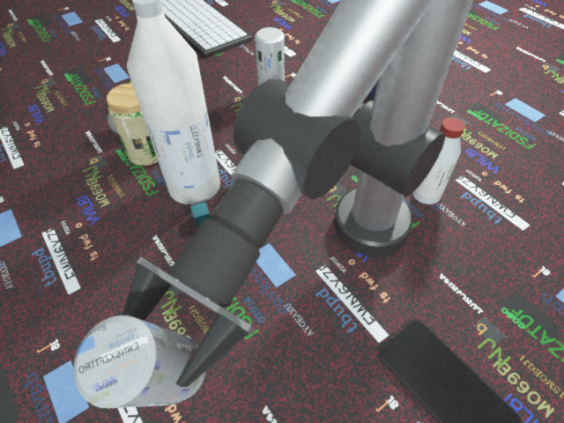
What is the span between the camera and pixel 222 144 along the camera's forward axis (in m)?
0.78

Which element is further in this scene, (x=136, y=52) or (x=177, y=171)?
(x=177, y=171)

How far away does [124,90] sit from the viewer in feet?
2.19

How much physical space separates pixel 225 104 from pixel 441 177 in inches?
17.72

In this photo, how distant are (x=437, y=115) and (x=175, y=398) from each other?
699 millimetres

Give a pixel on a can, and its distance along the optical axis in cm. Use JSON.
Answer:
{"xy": [270, 55], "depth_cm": 76.5}

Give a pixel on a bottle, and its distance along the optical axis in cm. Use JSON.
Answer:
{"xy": [173, 105], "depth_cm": 53.4}

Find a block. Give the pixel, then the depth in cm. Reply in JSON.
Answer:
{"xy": [200, 213], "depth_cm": 64.4}

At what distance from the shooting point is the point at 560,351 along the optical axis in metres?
0.53

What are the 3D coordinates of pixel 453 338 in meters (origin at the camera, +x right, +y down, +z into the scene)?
(0.221, 0.164, 0.539)

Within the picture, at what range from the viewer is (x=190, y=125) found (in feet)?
1.87

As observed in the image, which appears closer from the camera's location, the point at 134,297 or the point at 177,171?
the point at 134,297

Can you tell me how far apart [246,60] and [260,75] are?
167mm

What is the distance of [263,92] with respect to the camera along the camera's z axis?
1.315ft

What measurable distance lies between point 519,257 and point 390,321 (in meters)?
0.23

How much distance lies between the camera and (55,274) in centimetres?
60.6

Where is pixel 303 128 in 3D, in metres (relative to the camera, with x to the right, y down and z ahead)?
(0.019, -0.075, 0.374)

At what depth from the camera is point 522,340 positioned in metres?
0.54

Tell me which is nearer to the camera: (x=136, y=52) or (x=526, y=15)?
(x=136, y=52)

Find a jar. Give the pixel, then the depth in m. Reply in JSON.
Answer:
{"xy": [130, 124], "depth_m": 0.664}

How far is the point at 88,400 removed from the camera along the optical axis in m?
0.29
